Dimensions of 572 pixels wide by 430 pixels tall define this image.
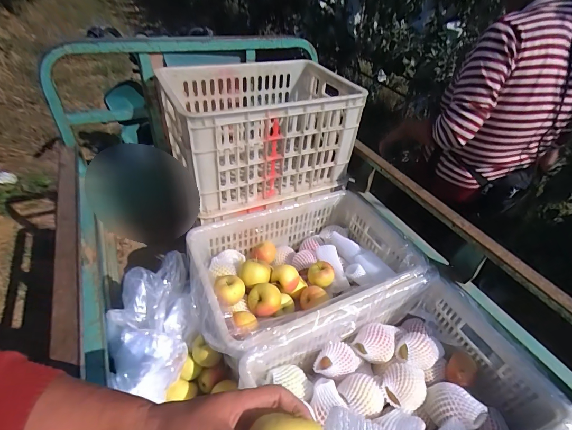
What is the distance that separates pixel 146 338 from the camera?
25.20 inches

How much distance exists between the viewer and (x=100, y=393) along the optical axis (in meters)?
0.291

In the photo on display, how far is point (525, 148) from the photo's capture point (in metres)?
0.886

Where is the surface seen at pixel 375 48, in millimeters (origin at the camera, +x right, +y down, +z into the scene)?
(646, -1201, 2280)

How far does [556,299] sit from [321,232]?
0.594m

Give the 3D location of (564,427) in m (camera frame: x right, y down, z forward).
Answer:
(0.480, 0.365, 0.541)

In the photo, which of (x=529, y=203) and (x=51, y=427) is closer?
(x=51, y=427)

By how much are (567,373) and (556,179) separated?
1.355m

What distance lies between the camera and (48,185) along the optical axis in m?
2.061

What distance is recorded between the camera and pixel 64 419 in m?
0.275

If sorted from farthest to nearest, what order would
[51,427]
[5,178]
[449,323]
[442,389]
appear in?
1. [5,178]
2. [449,323]
3. [442,389]
4. [51,427]

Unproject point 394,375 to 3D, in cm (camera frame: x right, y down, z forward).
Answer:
(22.6, 33.3, 65.4)

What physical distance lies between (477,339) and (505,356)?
5.6 centimetres

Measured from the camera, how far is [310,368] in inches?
28.41

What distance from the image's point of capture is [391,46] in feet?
6.316

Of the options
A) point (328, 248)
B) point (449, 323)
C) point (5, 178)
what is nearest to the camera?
point (449, 323)

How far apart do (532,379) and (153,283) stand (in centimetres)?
82.9

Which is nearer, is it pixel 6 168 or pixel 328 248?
pixel 328 248

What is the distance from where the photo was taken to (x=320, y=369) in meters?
0.664

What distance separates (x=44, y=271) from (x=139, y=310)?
1253 mm

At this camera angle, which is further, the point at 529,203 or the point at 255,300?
the point at 529,203

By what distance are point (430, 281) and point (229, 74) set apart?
80.8 centimetres

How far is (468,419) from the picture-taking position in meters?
0.591
